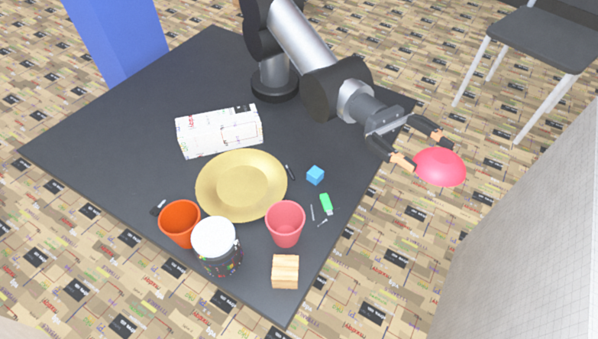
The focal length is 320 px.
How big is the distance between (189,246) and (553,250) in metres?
0.679

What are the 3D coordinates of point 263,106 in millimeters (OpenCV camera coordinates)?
(-100, -175, 901)

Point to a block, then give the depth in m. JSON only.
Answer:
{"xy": [315, 175], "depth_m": 0.721}

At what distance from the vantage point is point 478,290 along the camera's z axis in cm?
84.2

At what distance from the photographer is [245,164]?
0.768m

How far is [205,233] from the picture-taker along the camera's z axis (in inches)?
21.65

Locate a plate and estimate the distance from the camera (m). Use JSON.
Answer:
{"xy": [240, 184], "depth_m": 0.733}

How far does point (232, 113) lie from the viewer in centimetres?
78.0

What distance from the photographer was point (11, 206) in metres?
1.408

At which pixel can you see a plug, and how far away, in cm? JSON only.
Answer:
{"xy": [326, 203], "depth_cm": 70.0}

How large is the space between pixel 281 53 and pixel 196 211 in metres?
0.451

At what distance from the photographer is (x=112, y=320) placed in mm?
1135

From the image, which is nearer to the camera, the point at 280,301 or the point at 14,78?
the point at 280,301

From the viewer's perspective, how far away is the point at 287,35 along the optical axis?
0.685m

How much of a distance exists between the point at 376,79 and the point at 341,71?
1478mm

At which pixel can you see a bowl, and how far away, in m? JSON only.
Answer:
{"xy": [440, 167], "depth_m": 0.493}

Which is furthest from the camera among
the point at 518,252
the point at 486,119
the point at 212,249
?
the point at 486,119

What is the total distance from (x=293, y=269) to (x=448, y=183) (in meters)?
0.297

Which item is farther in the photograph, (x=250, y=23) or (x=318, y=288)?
(x=318, y=288)

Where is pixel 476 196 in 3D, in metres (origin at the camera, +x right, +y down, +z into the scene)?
(0.818, 0.123, 1.471)

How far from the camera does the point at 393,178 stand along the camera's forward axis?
1.527 meters
